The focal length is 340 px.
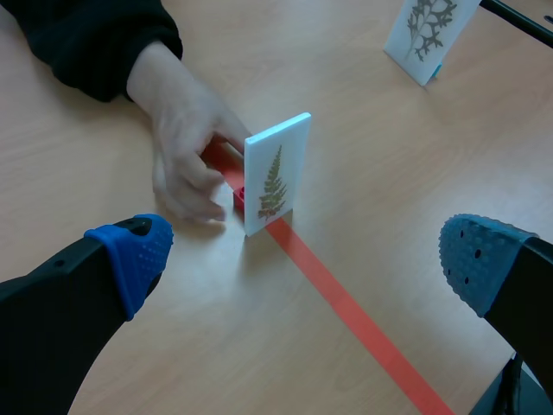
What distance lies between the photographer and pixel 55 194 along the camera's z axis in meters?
0.301

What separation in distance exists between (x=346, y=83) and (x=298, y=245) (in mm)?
227

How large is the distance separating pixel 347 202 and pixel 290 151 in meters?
0.109

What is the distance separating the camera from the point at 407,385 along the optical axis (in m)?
0.258

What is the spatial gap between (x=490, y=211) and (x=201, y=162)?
294 millimetres

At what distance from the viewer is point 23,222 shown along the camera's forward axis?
0.284m

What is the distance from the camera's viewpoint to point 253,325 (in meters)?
0.267

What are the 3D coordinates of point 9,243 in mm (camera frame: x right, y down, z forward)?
(-221, 24, 275)

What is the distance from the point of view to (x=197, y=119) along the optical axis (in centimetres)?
28.6

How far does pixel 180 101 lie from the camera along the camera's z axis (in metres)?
0.297

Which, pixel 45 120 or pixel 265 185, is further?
pixel 45 120

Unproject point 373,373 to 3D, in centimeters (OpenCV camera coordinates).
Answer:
(7.2, 12.3, 26.0)

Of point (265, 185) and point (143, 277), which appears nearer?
point (143, 277)

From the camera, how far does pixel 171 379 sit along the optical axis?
0.242m

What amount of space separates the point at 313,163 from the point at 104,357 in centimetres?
24.8

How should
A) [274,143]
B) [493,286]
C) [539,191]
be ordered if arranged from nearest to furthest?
[493,286] → [274,143] → [539,191]

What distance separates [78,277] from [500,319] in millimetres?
106

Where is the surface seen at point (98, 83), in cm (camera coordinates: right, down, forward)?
(-18.0, -12.9, 33.3)

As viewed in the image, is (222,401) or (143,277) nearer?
(143,277)

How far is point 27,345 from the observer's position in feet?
0.208

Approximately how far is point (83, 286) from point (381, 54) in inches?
18.71

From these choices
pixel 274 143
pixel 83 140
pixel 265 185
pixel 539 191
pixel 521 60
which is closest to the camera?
pixel 274 143

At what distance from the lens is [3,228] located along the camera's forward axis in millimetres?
280
